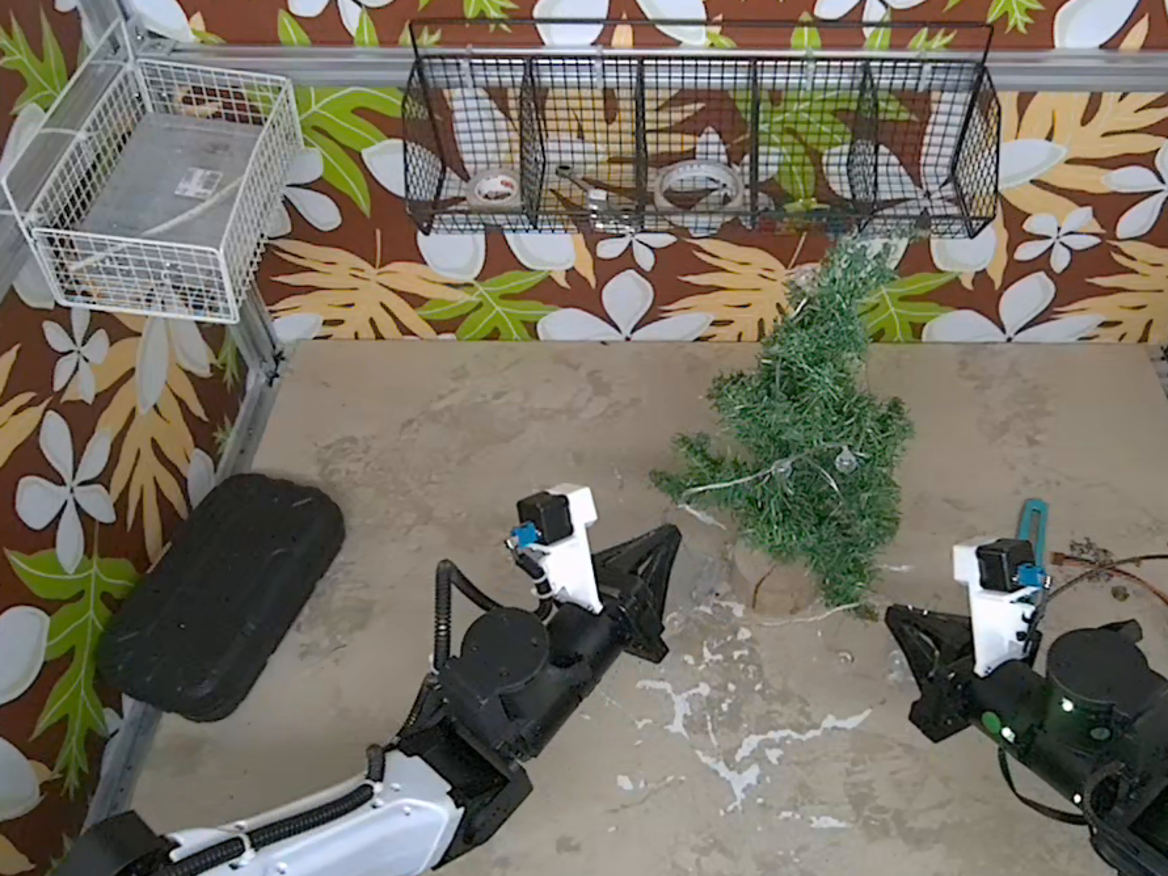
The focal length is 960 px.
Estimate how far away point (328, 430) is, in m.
1.159
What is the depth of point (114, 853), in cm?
44.9
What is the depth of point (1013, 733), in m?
0.646
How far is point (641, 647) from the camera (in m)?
0.704
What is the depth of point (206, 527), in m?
0.984
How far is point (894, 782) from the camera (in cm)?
89.0
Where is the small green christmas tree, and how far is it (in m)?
(806, 455), 0.786 m
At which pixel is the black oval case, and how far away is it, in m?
(205, 622), 0.911 m
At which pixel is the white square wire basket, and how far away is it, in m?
(160, 185), 0.875 m
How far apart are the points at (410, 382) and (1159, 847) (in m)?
0.946
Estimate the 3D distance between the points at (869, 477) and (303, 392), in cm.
76.0
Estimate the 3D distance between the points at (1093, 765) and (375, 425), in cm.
87.5
